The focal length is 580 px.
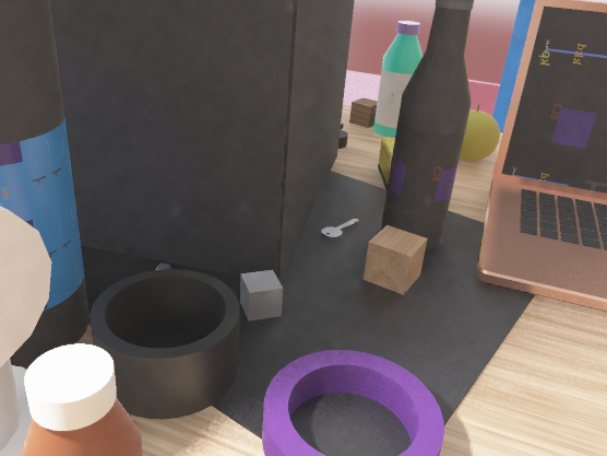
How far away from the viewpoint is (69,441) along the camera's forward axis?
201mm

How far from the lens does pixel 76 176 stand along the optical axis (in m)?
0.486

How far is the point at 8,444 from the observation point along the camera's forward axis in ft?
0.950

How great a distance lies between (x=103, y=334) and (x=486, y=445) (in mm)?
242

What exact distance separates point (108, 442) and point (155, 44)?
0.979 ft

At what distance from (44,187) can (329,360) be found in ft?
0.673

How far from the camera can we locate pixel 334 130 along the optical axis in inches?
27.04

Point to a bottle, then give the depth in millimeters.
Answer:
(396,77), 801 millimeters

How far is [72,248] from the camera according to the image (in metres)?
0.381

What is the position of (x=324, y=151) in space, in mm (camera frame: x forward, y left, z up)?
(635, -23, 83)

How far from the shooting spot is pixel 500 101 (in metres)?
1.853

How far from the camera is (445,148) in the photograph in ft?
1.677

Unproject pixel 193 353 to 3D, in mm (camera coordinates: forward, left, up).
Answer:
(337, 64, -73)

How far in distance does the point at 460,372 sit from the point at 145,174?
28.4cm

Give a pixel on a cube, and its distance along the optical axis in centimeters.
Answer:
[394,259], 48.2 centimeters

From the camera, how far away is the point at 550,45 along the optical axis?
2.059 ft
